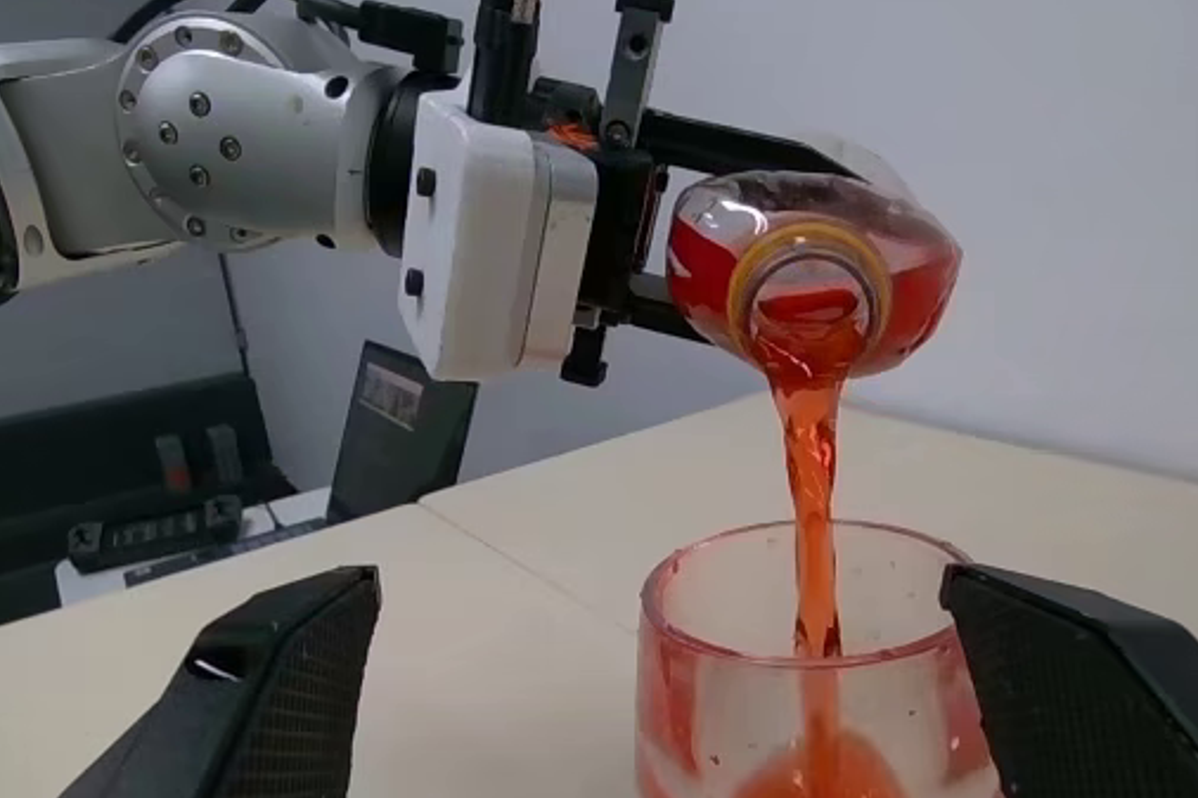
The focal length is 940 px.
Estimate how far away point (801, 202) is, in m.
0.190
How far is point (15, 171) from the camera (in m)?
0.240
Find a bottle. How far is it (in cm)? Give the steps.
Location: (810, 273)
Edges: (668, 280), (952, 280)
Span in the image = 952 − 668 = 284 px
Physical span ≈ 6.0 cm
Distance = focal length × physical span / span in the image = 940 × 6.0 / 284 = 19.9 cm
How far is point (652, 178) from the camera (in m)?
0.223
